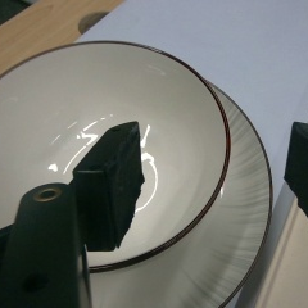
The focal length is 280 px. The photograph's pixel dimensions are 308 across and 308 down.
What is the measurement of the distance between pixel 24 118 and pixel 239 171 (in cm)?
12.4

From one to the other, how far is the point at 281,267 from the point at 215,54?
19.1 centimetres

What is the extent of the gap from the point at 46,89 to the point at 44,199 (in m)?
0.095

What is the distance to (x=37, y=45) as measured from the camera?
0.298m

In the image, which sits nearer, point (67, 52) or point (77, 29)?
point (67, 52)

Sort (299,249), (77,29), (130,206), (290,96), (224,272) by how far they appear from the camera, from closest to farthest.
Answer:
(130,206) → (224,272) → (299,249) → (290,96) → (77,29)

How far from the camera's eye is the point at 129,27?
0.916ft

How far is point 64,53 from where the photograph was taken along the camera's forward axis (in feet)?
0.485

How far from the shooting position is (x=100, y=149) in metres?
0.088

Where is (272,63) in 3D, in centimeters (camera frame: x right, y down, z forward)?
(11.1, -8.5, 24.7)

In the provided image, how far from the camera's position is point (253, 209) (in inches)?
5.95

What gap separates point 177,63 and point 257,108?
0.349 feet

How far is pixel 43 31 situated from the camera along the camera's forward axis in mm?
310

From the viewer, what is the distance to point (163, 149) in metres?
0.187

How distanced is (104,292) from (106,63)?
0.119 metres

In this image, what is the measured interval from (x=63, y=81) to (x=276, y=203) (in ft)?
0.488

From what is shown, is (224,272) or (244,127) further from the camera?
(244,127)

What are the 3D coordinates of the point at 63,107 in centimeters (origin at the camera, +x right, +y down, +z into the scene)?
(-5.0, -2.6, 16.5)

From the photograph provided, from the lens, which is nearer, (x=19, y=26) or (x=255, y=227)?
(x=255, y=227)

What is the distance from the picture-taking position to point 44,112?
16.1 centimetres

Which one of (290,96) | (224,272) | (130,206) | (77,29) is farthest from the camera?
(77,29)

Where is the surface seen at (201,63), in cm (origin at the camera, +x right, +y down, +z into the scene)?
(4.4, -8.2, 24.9)

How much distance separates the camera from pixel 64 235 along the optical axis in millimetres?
63
